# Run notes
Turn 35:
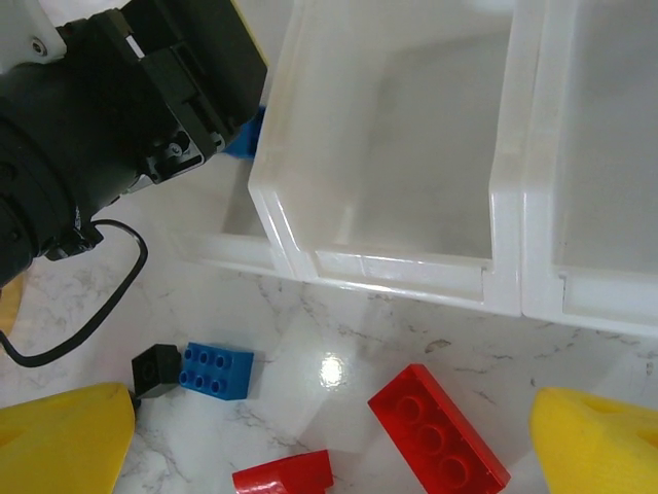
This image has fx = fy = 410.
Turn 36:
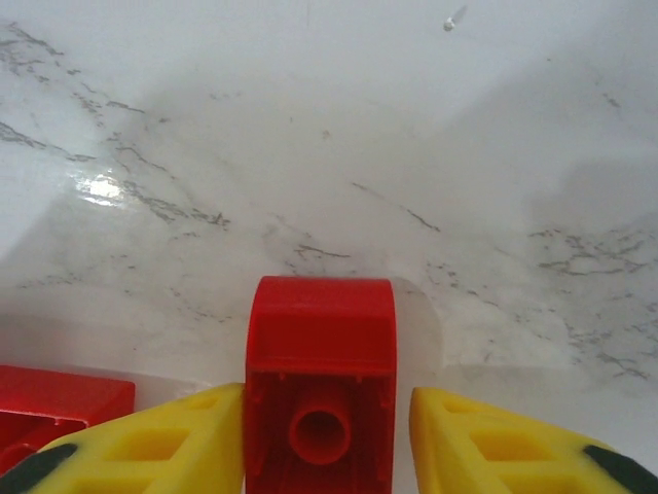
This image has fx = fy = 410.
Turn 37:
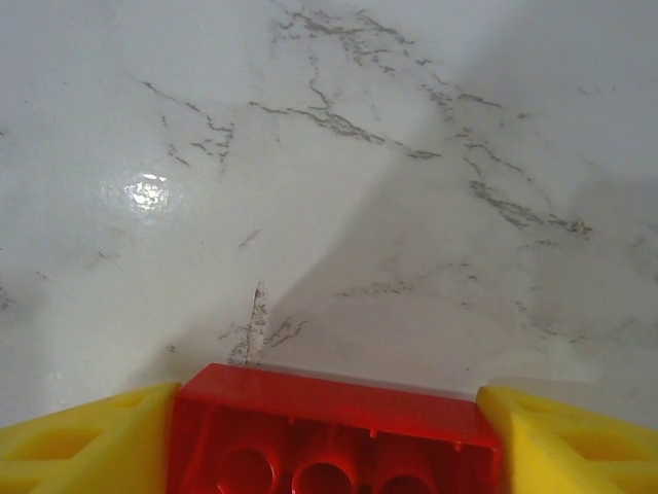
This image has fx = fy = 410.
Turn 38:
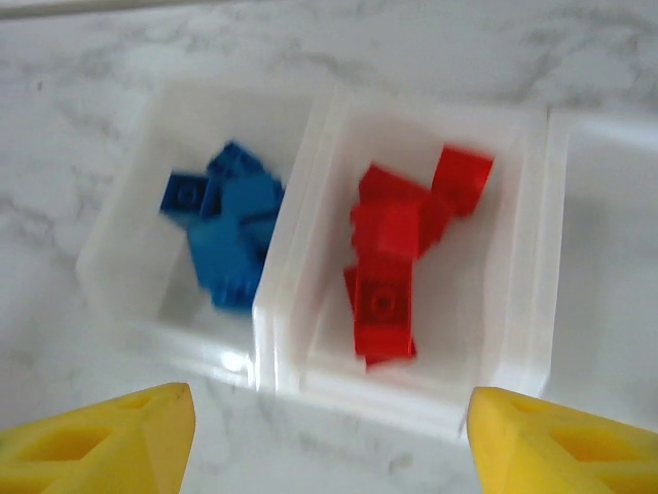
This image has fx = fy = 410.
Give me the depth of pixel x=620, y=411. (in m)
0.235 m
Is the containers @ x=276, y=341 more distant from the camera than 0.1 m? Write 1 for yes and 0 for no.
1
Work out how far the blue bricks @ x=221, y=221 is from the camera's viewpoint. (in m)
0.241 m
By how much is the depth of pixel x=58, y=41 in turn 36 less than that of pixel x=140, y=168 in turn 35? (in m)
0.068 m
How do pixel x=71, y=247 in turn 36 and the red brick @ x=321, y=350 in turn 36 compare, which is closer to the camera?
the red brick @ x=321, y=350 in turn 36
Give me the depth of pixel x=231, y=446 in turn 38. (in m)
0.261 m
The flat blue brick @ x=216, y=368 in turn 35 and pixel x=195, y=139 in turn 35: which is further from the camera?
the flat blue brick @ x=216, y=368 in turn 35
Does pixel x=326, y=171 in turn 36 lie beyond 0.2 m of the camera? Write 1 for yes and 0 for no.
0
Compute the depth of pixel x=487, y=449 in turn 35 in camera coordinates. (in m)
0.190 m
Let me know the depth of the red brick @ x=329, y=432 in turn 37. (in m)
0.084 m
